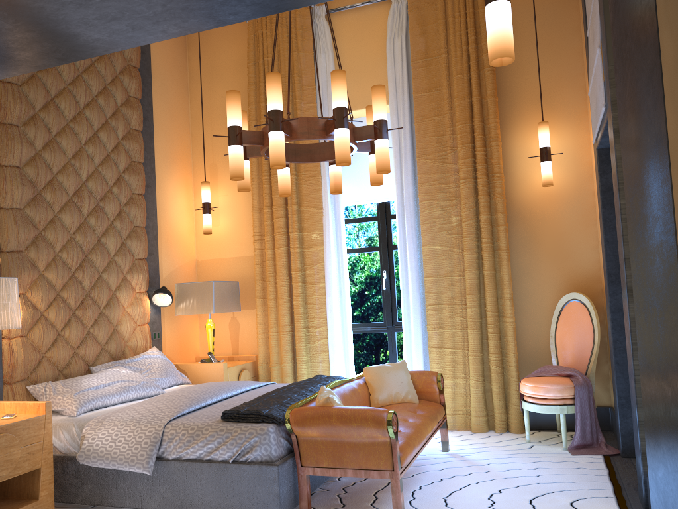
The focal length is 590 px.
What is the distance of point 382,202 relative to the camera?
5.77 m

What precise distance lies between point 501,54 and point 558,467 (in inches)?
115

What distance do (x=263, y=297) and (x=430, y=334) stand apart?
166 centimetres

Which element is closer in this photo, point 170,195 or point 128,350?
point 128,350

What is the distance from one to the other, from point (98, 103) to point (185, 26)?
3.39m

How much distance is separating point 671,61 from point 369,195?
494 cm

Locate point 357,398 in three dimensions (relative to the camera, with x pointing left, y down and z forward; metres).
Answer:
(-0.13, 0.91, 4.06)

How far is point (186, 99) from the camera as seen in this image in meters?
6.25

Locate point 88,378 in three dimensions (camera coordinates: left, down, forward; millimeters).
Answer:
(1810, 807, 4240)

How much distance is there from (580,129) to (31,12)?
439 centimetres

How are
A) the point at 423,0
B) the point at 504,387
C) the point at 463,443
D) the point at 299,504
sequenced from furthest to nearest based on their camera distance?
the point at 423,0 → the point at 504,387 → the point at 463,443 → the point at 299,504

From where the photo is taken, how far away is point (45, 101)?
4.34 meters

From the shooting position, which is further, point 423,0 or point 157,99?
point 157,99

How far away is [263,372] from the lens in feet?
18.7

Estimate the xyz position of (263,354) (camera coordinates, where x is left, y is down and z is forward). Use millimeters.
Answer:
(730, 848, 5700)

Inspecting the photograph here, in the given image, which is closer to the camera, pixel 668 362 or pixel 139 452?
pixel 668 362

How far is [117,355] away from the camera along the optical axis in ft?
15.9

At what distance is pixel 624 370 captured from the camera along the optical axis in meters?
4.06

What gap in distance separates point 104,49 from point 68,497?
109 inches

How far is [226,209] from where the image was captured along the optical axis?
6.10 meters

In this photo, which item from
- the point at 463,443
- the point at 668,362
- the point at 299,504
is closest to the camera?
the point at 668,362

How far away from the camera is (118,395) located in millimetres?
4146

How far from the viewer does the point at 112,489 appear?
346 cm
